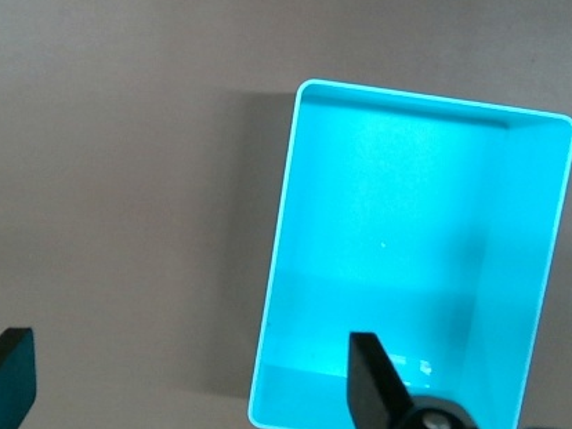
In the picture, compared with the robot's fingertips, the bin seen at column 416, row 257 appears higher.
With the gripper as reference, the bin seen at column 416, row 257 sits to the right.
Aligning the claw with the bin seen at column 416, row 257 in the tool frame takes 21 cm right and 10 cm down.
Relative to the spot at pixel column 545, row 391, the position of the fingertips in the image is higher.
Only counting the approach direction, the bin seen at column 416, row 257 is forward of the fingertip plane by 38 cm.
